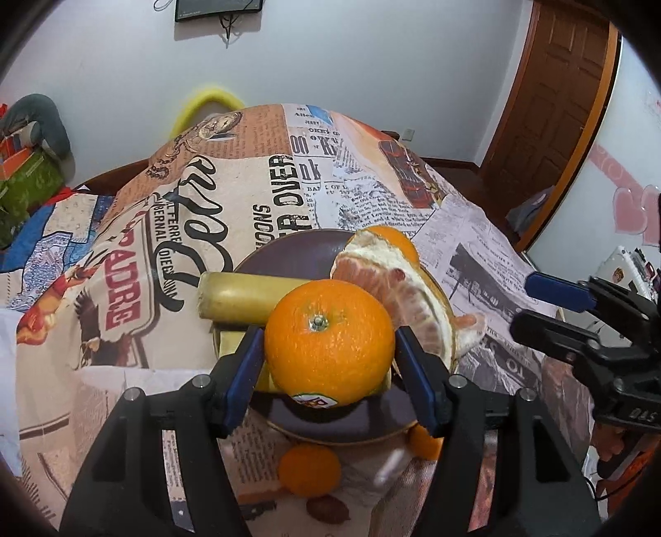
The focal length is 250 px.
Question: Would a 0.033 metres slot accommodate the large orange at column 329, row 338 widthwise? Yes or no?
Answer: No

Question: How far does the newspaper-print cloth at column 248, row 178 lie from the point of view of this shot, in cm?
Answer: 34.4

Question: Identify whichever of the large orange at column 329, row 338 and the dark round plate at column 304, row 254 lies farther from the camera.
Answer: dark round plate

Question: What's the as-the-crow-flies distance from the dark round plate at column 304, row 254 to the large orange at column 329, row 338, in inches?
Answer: 5.6

